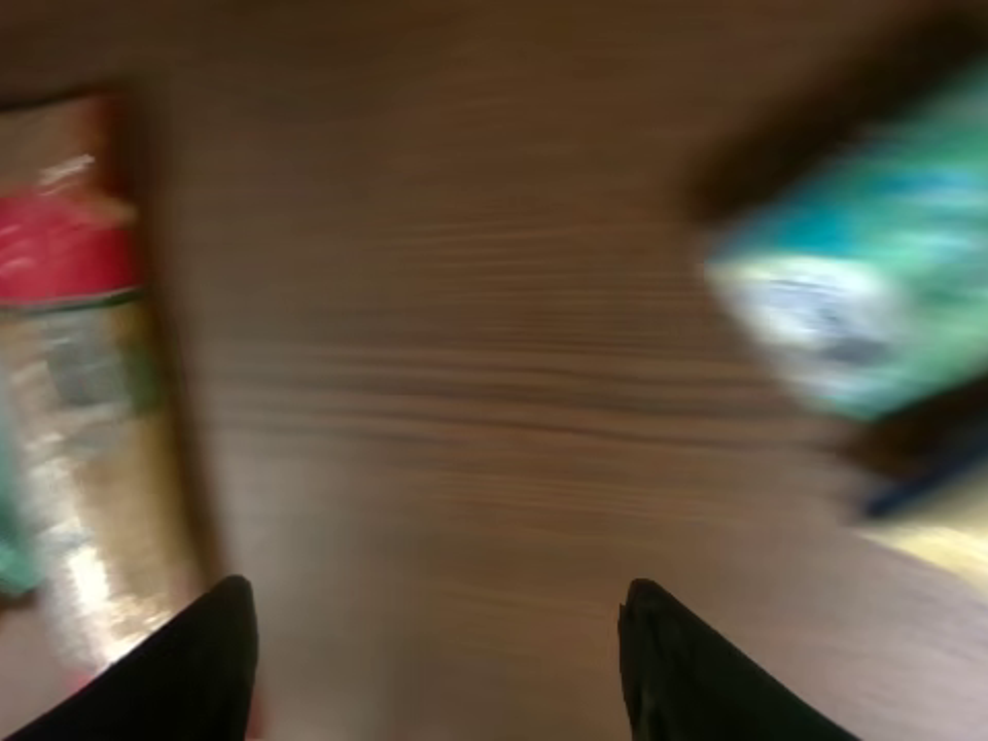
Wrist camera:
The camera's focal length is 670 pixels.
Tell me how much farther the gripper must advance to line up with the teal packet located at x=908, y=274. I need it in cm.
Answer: About 7.6 cm
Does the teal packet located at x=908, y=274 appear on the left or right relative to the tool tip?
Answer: Right
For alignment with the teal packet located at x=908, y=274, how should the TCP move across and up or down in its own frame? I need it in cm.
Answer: 10.8 cm to the right and 2.8 cm up
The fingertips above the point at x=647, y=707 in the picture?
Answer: Yes
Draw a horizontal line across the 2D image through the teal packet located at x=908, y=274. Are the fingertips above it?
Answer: No
